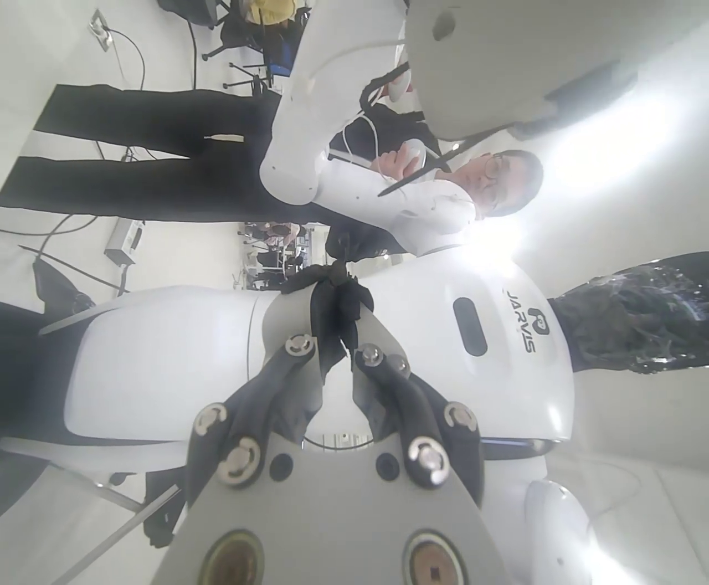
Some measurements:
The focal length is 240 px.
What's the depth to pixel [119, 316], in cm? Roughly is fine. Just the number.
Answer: 31
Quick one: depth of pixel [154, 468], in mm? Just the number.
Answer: 306
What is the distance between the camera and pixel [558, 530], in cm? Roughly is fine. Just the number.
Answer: 26
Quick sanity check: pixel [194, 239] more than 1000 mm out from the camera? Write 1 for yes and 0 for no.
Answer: 1
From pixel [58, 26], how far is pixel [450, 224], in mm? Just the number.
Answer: 588
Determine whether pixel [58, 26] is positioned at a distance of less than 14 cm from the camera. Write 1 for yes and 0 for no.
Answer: 0
